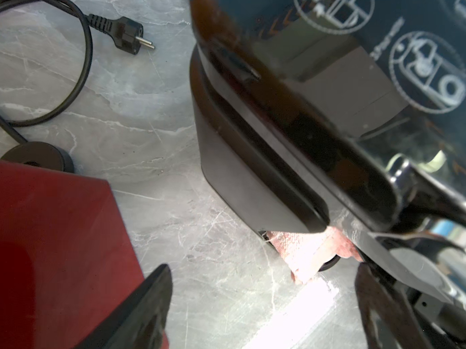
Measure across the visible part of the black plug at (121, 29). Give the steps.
True span ~ 3.4 cm
Edges: (115, 45), (127, 18)
Span in pixels = sqrt((127 - 115)**2 + (45 - 18)**2) = 30 px
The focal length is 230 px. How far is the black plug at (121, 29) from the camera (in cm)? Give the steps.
Distance = focal length * true span / span in pixels = 230 * 3.4 / 30 = 26.1 cm
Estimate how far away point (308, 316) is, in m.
0.257
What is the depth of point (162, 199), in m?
0.259
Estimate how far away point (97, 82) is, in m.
0.281
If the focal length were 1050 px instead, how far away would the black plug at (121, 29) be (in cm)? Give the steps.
Distance = focal length * true span / span in pixels = 1050 * 3.4 / 30 = 119.0 cm
